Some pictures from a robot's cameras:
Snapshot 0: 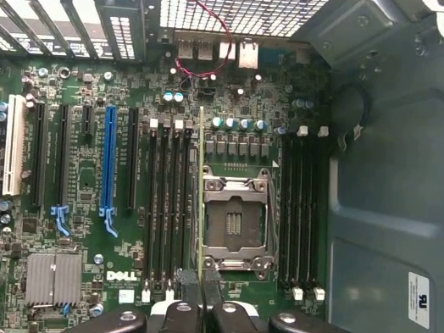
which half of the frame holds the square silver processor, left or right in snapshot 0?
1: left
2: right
1
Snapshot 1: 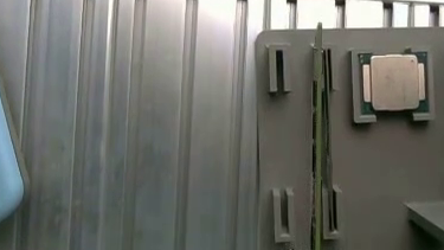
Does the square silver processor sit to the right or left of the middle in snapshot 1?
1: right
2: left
1
